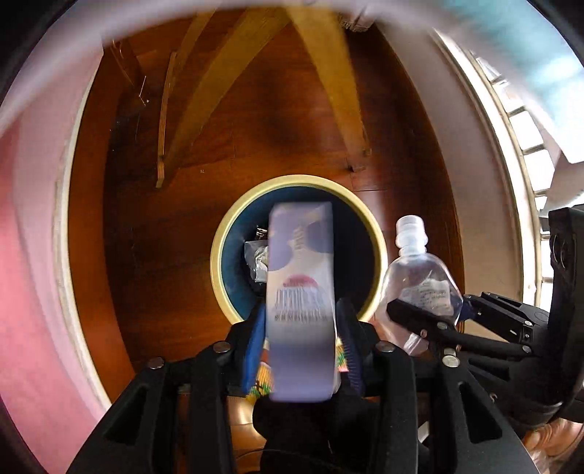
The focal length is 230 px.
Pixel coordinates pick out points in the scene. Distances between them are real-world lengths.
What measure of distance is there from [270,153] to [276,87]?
23.7cm

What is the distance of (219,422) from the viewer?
0.043 metres

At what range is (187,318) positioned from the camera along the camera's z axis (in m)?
0.468

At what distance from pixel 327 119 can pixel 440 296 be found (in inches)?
23.20

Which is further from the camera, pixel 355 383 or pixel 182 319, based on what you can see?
pixel 182 319

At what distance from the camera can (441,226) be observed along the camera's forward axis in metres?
0.631

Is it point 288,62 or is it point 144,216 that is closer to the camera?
point 144,216

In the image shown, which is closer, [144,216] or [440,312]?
[440,312]

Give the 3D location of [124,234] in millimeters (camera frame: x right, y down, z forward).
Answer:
(-442, -40, 429)

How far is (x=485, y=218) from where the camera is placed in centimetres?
44.3

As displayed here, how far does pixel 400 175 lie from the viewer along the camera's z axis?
60.9cm

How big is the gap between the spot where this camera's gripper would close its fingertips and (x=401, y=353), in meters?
0.071

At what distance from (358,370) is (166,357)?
573mm

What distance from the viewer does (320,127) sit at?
0.555 meters

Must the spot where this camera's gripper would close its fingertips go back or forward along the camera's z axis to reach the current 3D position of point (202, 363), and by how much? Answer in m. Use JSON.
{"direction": "back", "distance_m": 0.066}

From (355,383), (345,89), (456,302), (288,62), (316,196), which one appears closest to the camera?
(355,383)

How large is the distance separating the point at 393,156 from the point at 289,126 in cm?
32.5

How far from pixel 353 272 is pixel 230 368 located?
12.60 inches

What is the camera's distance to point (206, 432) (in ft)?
0.129

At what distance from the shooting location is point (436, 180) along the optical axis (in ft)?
2.013

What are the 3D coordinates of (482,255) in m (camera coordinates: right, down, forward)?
(0.508, 0.012, 0.479)

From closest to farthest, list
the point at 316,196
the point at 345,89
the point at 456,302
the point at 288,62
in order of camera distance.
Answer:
the point at 456,302
the point at 345,89
the point at 316,196
the point at 288,62

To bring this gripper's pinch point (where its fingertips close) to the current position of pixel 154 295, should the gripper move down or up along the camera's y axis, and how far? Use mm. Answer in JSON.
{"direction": "down", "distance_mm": 74}

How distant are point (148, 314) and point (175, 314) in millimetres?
78

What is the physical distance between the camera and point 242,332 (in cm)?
8.8

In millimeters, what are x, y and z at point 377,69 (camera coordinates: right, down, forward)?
(293, -702, 616)

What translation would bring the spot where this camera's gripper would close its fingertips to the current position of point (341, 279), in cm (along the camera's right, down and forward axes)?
(7.3, 1.8, 27.0)
